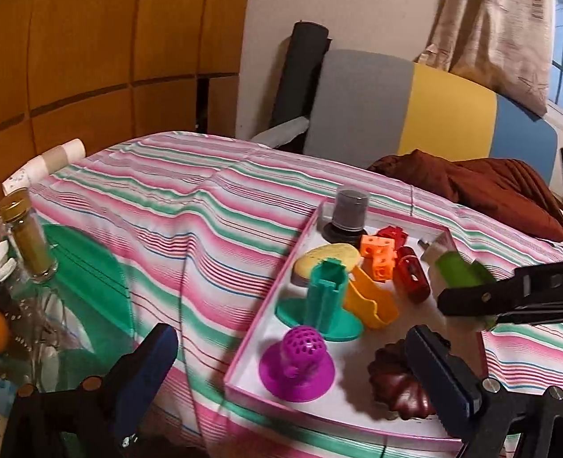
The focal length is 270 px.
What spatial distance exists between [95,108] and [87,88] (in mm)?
74

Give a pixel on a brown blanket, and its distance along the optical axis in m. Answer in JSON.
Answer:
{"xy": [493, 192], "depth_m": 0.486}

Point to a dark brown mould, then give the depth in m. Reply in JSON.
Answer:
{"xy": [396, 383], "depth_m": 0.142}

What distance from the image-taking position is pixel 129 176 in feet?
1.545

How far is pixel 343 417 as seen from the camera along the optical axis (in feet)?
0.501

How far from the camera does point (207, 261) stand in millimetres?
284

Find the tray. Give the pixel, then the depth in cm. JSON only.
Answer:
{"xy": [249, 361], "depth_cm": 18.9}

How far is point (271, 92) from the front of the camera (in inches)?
53.31

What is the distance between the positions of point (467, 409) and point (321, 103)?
1150 millimetres

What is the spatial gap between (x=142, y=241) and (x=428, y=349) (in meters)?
0.319

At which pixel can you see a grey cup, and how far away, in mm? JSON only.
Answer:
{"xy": [351, 212], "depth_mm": 316}

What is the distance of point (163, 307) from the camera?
224mm

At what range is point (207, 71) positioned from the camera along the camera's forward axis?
42.58 inches

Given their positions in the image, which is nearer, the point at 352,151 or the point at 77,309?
the point at 77,309

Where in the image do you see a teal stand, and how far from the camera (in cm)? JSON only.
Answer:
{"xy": [324, 303], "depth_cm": 19.4}

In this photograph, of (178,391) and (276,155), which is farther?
(276,155)

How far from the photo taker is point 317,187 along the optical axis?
0.478 metres

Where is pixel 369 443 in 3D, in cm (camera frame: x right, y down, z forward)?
(6.0, 14.6, 13.7)

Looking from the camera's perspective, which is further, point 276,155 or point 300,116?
point 300,116

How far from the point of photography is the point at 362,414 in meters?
0.155

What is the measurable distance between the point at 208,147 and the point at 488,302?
0.629 meters

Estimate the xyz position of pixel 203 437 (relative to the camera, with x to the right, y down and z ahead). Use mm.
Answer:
(-55, 139, 139)

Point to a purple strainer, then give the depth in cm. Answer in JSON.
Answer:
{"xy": [298, 356], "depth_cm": 15.8}
